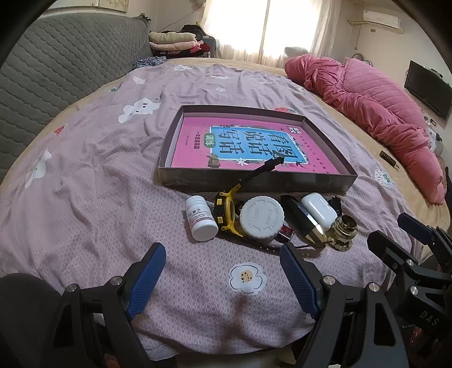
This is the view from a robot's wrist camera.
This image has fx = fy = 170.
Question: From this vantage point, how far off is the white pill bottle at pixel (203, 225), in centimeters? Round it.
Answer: 17 cm

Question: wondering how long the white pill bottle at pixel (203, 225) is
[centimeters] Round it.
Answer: 5 cm

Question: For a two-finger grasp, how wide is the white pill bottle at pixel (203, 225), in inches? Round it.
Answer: 1 in

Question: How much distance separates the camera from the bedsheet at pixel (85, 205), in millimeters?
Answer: 178 mm

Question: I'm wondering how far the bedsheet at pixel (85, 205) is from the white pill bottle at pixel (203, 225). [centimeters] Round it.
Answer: 17 cm

